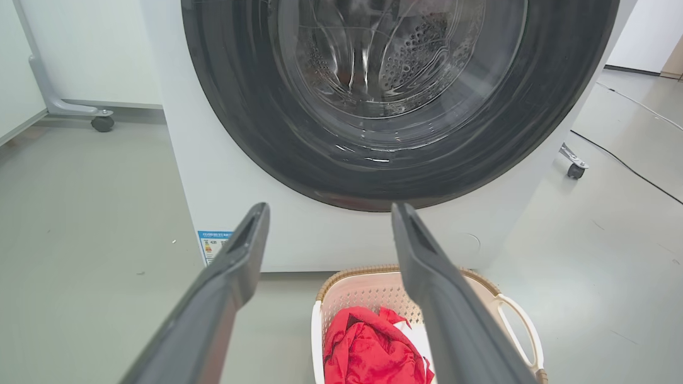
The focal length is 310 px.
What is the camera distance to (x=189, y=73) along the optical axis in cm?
36.3

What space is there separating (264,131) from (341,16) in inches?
6.96

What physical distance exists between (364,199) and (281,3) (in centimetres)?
27.4

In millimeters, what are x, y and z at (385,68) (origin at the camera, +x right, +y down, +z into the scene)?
(65, -179, 450)

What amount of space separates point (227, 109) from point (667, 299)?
1.080 meters

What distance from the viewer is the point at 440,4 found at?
40.2 cm

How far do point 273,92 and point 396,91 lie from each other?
0.187m

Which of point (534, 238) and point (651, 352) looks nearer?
point (651, 352)

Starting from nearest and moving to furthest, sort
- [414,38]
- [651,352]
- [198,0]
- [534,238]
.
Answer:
[198,0] → [414,38] → [651,352] → [534,238]

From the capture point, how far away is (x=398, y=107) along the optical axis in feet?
1.557

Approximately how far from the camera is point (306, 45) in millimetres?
396

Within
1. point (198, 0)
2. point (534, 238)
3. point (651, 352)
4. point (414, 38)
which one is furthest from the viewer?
point (534, 238)

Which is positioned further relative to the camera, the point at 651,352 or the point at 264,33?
the point at 651,352

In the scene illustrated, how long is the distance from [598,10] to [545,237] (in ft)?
2.241

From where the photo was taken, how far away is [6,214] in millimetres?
675

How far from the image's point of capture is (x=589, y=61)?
37.7 cm

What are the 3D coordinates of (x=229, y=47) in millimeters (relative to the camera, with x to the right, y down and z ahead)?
(-125, -163, 342)

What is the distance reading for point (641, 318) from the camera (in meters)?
0.677

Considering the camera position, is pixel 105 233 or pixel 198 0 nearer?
pixel 198 0

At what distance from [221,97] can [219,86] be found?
1.3 cm

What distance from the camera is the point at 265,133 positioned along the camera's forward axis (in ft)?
1.321

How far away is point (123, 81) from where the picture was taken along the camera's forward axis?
1.067 metres

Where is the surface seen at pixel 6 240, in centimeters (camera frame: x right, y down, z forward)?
(-75.1, 10.8, 61.5)
